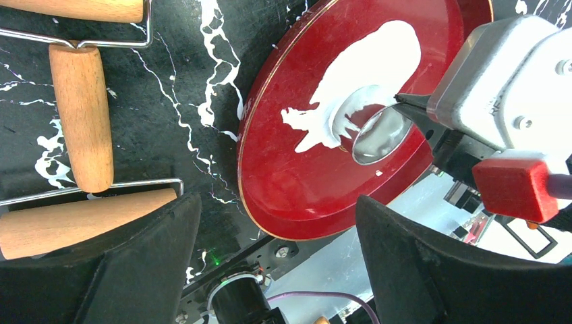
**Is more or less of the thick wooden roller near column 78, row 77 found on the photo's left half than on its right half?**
More.

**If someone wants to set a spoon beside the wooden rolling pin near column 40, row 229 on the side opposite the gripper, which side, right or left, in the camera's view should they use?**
Left.

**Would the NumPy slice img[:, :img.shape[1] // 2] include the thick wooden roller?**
Yes.

